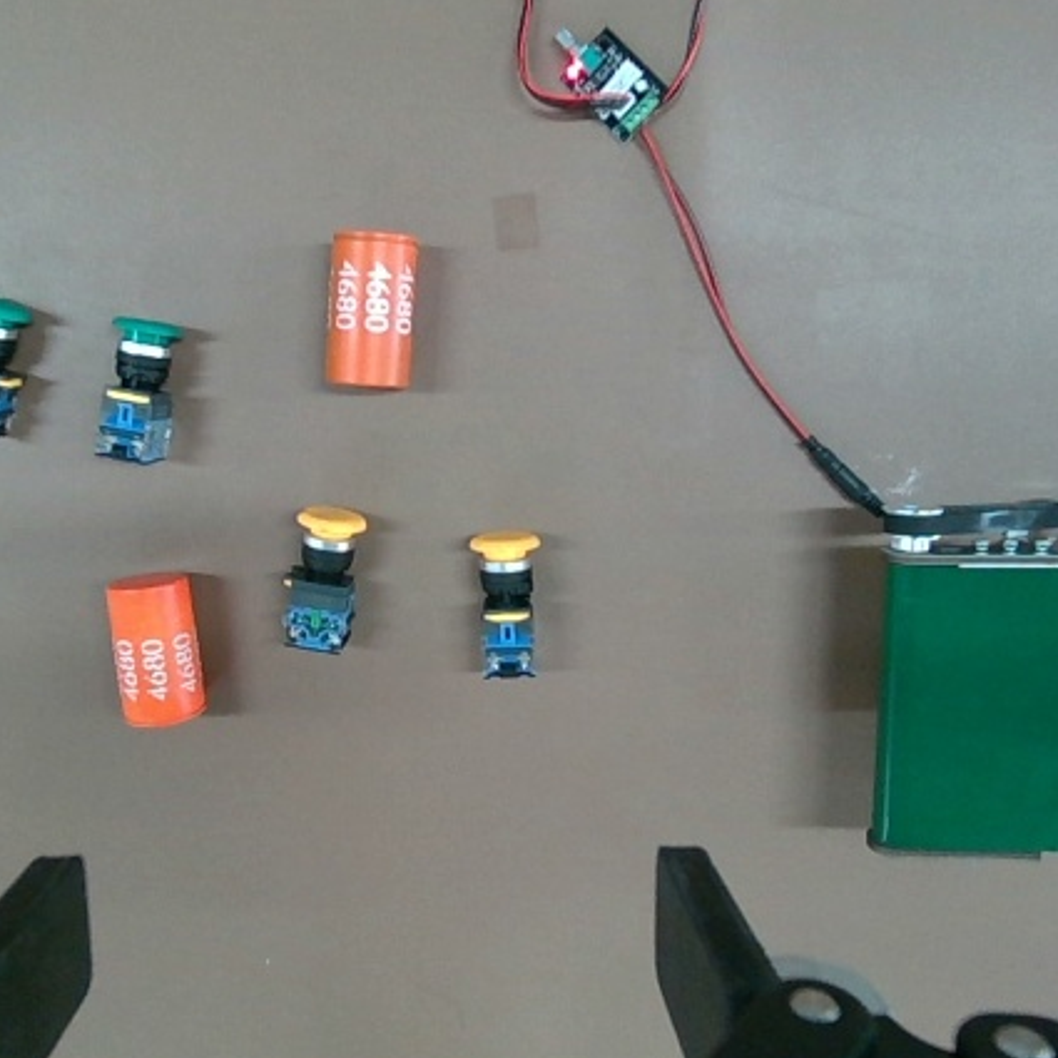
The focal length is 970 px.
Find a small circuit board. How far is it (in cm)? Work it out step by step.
Location: (606, 68)
Opposite edges: (560, 31), (646, 117)
Size in the image = sqrt((646 - 560)**2 + (117 - 31)**2) = 122 px
Physical size ~ 6.5 cm
Distance from the camera = focal length * physical size / size in the image = 970 * 6.5 / 122 = 51.7 cm
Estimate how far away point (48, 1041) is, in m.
0.13
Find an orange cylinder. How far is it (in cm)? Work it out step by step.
Location: (372, 267)
Opposite edges: (367, 387), (375, 233)
Size in the image = sqrt((375 - 367)**2 + (387 - 233)**2) = 154 px
Physical size ~ 7.9 cm
Distance from the camera = focal length * physical size / size in the image = 970 * 7.9 / 154 = 49.8 cm
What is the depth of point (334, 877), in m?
0.59
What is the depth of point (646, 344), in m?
0.53
